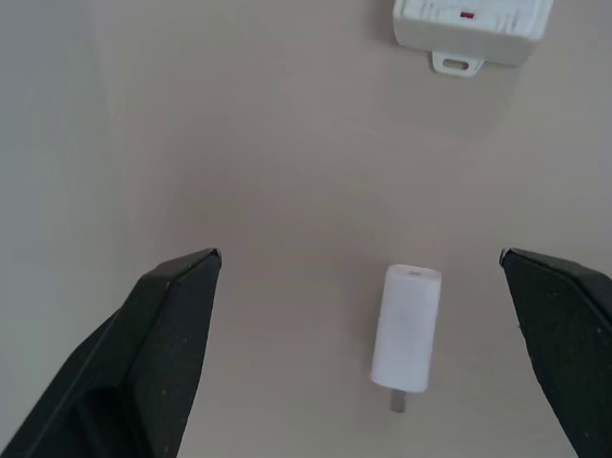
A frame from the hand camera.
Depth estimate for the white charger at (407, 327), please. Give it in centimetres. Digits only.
17.4
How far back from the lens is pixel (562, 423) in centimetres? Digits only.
7.6
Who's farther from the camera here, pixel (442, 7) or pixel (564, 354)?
pixel (442, 7)
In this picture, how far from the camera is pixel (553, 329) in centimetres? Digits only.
7.9
